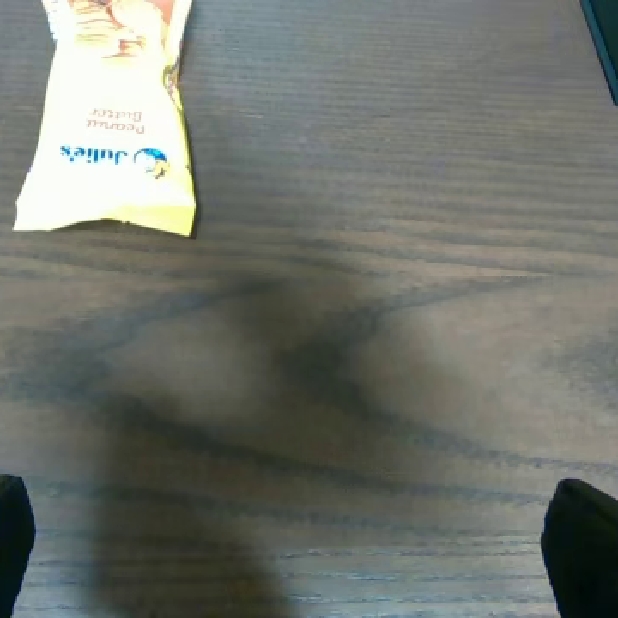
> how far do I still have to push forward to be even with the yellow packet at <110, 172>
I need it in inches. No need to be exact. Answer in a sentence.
Ignoring sideways offset, the yellow packet at <110, 172> is ahead of the fingertips along the gripper's pointing direction by 5 in.
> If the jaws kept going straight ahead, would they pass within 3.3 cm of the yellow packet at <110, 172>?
no
